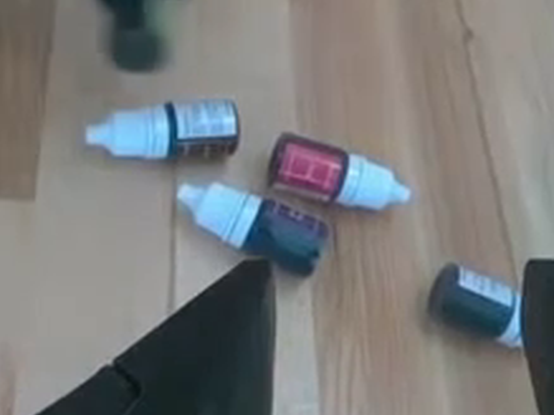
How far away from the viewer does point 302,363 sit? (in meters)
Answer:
0.258 meters
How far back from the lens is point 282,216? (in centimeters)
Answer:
25.9 centimeters
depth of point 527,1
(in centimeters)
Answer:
36.0 centimeters
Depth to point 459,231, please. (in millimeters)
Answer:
295 millimeters
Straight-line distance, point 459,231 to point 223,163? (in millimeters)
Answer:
88 millimeters
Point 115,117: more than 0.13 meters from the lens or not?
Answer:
Yes
